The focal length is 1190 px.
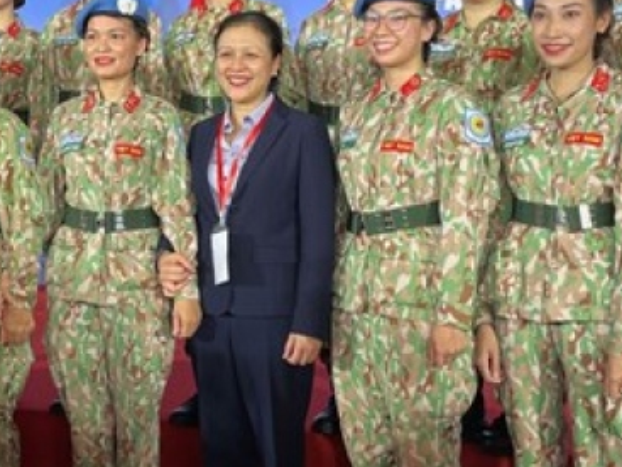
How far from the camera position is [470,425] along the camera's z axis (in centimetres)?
367

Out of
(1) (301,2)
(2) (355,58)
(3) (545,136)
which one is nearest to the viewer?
(3) (545,136)

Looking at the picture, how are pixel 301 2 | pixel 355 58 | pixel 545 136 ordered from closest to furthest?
pixel 545 136 → pixel 355 58 → pixel 301 2

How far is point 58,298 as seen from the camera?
3250 millimetres

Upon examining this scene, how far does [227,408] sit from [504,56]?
1.44 metres

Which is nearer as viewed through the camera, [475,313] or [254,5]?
[475,313]

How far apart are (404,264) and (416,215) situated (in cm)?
13

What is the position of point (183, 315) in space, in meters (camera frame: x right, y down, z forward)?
(-0.34, 0.22, 3.13)

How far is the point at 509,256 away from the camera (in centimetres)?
298

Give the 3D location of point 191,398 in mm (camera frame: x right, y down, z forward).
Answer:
(-396, 547, 3931)

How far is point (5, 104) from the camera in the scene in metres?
4.67

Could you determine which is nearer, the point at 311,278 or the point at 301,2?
the point at 311,278

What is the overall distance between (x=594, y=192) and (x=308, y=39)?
151 cm

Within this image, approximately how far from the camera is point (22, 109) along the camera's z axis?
15.3 ft

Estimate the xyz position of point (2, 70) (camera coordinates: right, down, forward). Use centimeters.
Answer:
(-123, -65, 463)

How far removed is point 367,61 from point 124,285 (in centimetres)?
128

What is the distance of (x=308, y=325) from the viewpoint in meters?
3.05

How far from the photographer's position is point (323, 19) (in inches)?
163

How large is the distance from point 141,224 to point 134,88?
41 cm

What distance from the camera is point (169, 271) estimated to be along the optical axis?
124 inches

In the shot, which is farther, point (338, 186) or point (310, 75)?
point (310, 75)

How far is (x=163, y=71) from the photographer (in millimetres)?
4261

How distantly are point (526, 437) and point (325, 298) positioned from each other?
0.59 m
